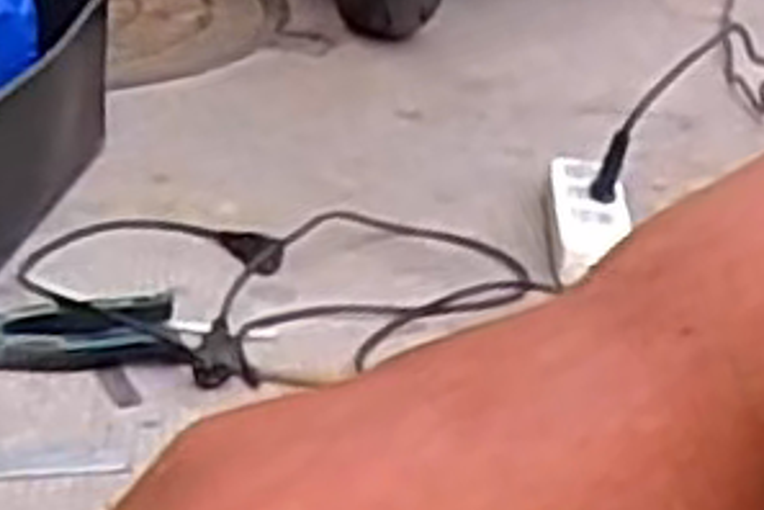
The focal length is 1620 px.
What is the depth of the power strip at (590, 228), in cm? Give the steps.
Endpoints: (565, 156), (571, 283)
Actual size ≈ 9.1 cm
Size in the image = √((571 - 565)² + (283 - 156)²) = 127 px
Depth = focal length · actual size / size in the image = 1620 · 9.1 / 127 = 116.1 cm
